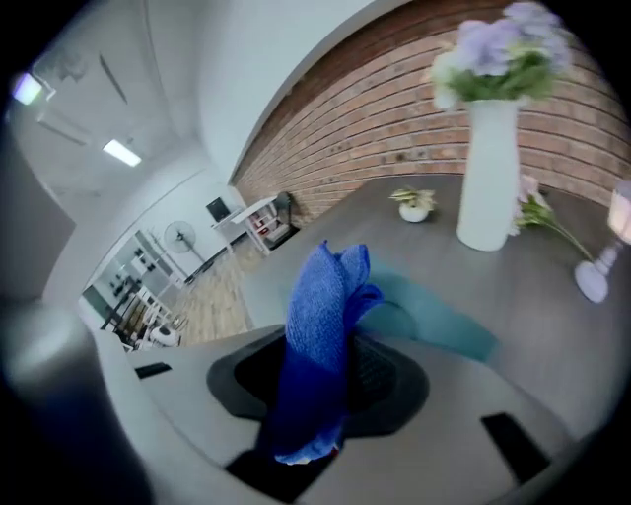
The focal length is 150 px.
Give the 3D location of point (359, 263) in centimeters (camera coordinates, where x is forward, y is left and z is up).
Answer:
(10.1, -2.9, -0.7)

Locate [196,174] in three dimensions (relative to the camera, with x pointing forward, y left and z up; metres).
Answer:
(2.813, 2.995, 1.969)

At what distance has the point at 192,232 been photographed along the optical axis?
3.183m

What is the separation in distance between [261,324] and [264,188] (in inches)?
82.68

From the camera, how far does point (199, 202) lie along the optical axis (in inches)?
121.21

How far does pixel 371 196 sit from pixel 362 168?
319 millimetres

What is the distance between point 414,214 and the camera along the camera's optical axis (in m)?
0.302

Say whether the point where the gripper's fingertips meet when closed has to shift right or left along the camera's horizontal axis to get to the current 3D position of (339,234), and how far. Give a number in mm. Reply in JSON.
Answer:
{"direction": "right", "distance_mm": 69}

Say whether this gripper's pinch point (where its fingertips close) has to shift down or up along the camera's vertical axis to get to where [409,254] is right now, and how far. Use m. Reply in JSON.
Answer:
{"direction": "up", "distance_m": 0.051}

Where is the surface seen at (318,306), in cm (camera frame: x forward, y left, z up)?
(8.2, 0.0, -3.0)

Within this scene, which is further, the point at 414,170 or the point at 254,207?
the point at 254,207

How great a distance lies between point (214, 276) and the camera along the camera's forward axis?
2737mm

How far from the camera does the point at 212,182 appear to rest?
3.090 metres

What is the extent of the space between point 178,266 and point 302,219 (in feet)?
13.056

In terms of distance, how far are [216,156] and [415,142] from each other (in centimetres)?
340.0

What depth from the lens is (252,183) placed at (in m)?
2.212

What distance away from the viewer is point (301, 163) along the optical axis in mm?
1075

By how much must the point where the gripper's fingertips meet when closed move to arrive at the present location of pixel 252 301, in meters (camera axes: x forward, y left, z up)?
(0.248, 0.160, -0.069)

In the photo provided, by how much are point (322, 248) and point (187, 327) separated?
281.2 centimetres

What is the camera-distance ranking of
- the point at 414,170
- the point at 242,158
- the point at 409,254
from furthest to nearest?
1. the point at 242,158
2. the point at 414,170
3. the point at 409,254

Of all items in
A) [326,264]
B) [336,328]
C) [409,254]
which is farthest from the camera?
[409,254]

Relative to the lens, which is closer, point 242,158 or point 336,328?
point 336,328

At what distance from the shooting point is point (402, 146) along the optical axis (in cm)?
51.2

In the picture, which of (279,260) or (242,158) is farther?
(242,158)

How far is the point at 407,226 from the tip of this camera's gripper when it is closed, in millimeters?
332

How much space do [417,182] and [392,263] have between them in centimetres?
43.4

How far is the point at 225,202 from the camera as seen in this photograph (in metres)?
3.414
